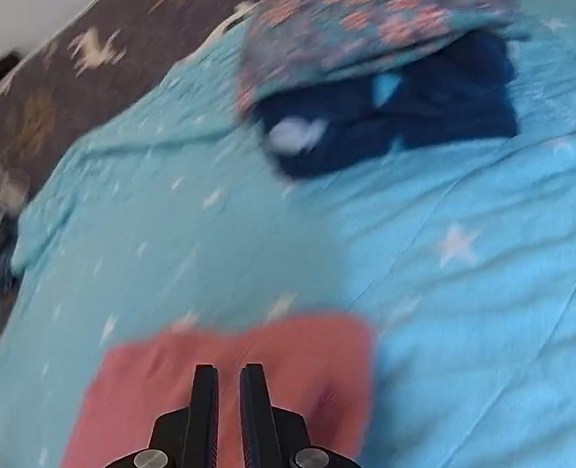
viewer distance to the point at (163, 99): 87.2 centimeters
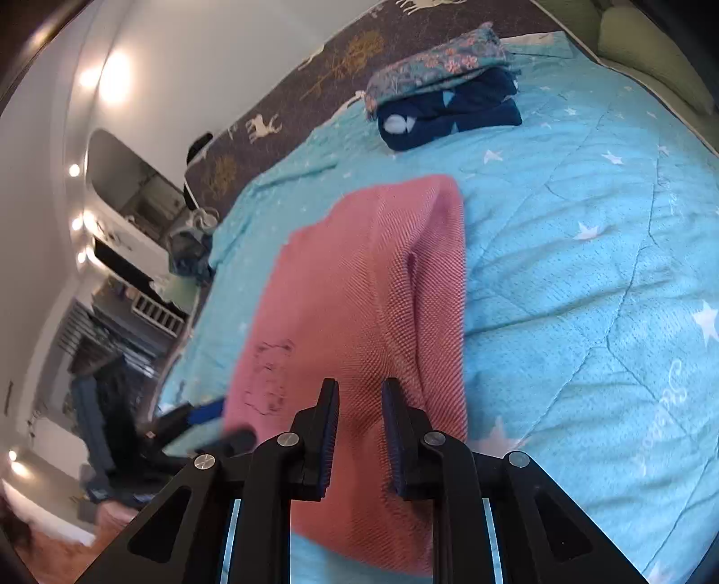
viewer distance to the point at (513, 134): 22.5 centimeters
